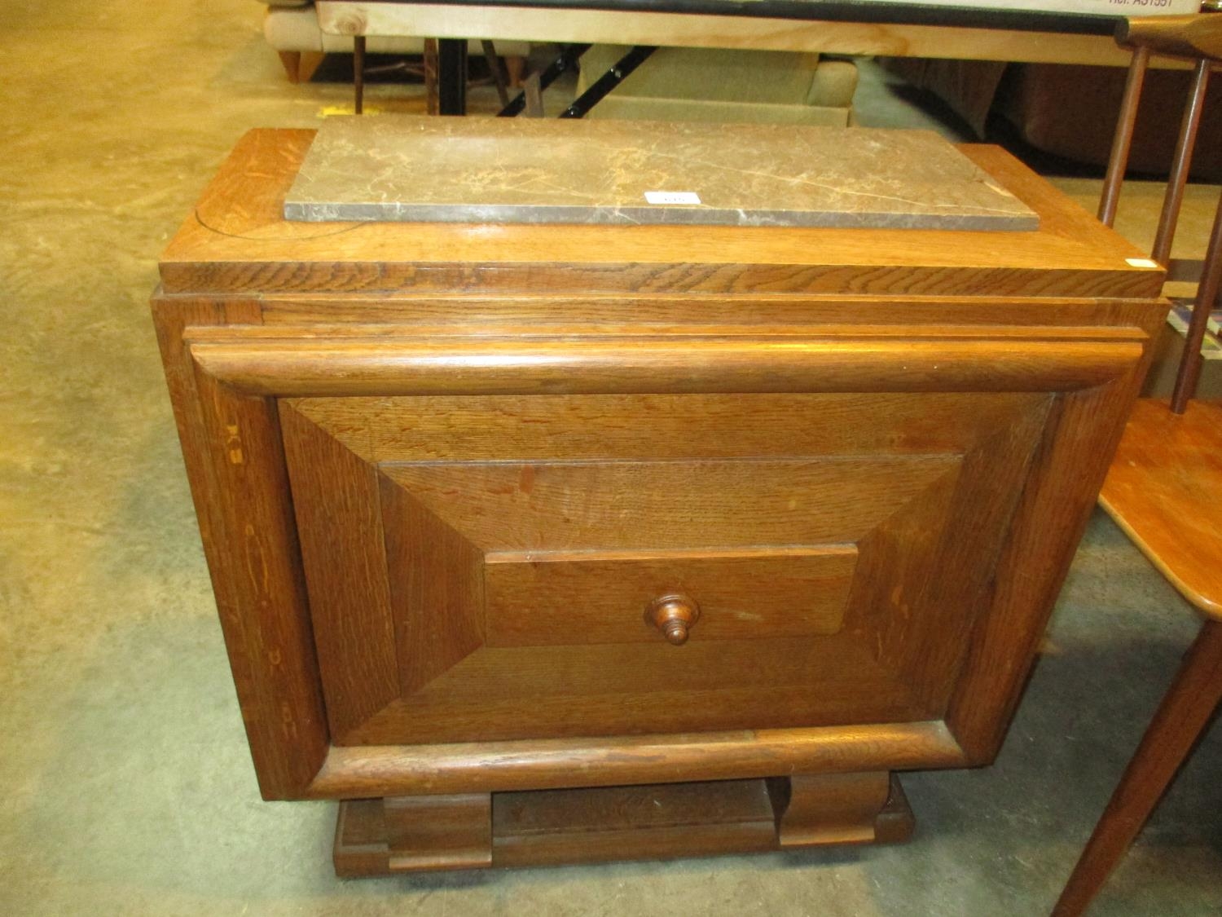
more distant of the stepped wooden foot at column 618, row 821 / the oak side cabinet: The stepped wooden foot
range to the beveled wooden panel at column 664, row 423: 1.21 m
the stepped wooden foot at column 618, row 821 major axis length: 0.62 m
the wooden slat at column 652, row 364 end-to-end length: 0.75 m
